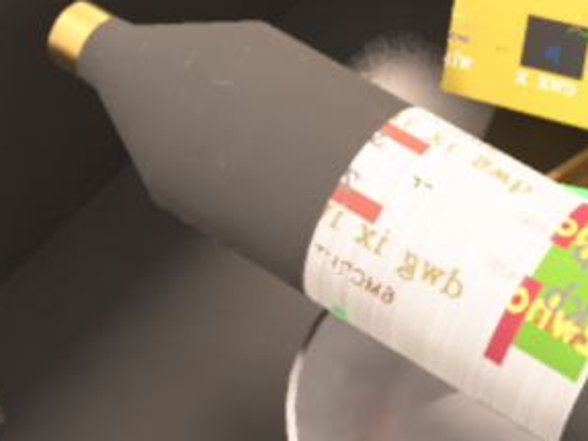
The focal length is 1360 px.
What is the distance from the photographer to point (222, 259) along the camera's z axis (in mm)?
728

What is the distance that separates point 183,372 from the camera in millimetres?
688

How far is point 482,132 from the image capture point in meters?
0.768

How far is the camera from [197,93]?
53.4cm

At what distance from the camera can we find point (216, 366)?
68.9 cm

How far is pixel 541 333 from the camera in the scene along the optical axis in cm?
47.9

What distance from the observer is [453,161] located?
51.0 centimetres
